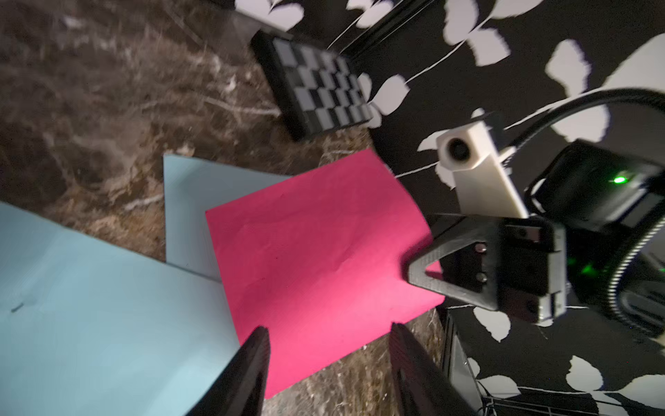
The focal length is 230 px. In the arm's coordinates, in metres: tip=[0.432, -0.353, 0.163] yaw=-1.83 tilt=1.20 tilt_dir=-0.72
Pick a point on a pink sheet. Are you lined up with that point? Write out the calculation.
Pink sheet: pixel (315, 241)
Spot straight below the gripper: (185, 338)
Offset right in the picture ≈ 0.025 m
Offset up in the picture ≈ 0.052 m
Picture right, in the arm's axes = (cos(yaw), sin(yaw)) = (cos(-1.83), sin(-1.83)) = (-0.256, -0.967)
Picture up, in the arm's axes = (-sin(yaw), cos(yaw)) = (0.967, -0.256)
Move = offset right × picture right + offset up × picture up = 0.025 × (-0.256, -0.967) + 0.052 × (0.967, -0.256) = (0.044, -0.037) m
Goal = tip + move = (0.432, -0.353) + (0.044, -0.037) = (0.476, -0.390) m
Distance to move = √(0.044² + (-0.037)²) = 0.057 m
Lined up (within 0.02 m)? 0.057 ≥ 0.02, so no
